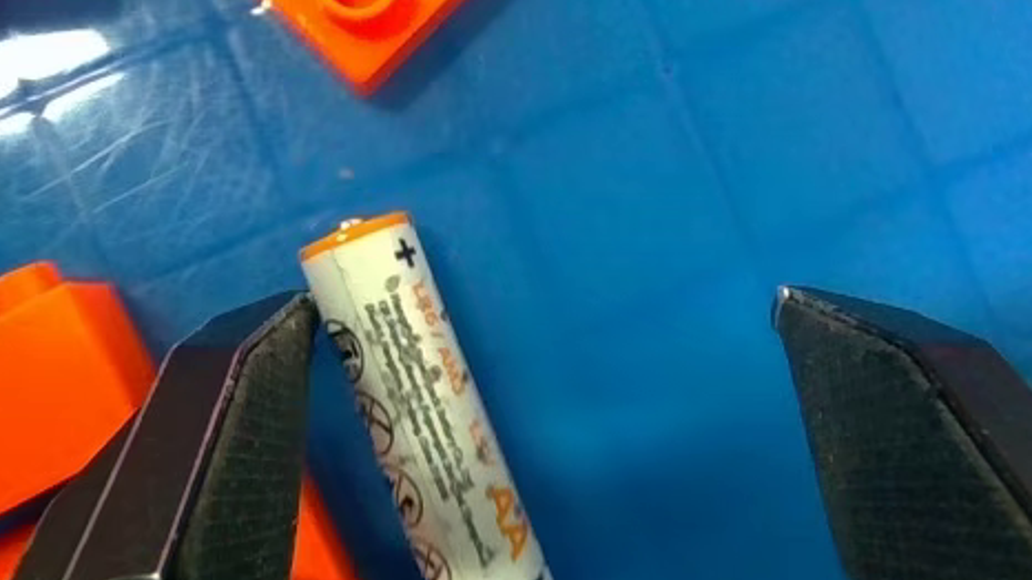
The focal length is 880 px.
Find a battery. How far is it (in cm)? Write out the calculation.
Pixel: (472, 536)
Edge pixels: (374, 449), (483, 406)
Apparent size = sqrt((483 - 374)**2 + (449 - 406)**2) = 117 px
Physical size ~ 1.5 cm
Distance = focal length * physical size / apparent size = 880 * 1.5 / 117 = 11.3 cm
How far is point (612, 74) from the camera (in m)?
0.121
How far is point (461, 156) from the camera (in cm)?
11.9
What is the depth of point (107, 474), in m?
0.067
